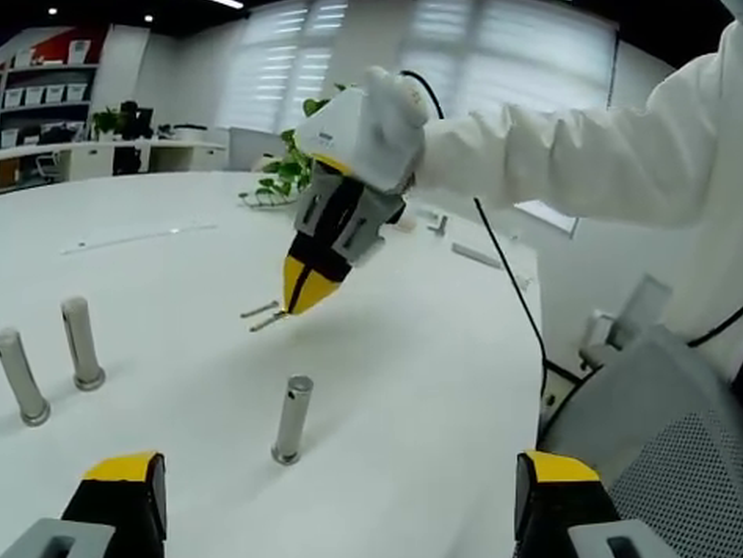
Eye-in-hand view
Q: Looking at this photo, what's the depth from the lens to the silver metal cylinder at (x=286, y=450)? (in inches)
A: 7.4
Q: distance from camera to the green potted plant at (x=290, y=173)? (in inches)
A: 30.1
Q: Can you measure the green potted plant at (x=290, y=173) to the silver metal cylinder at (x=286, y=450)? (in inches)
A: 28.5
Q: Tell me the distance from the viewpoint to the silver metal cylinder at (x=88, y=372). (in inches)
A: 7.3
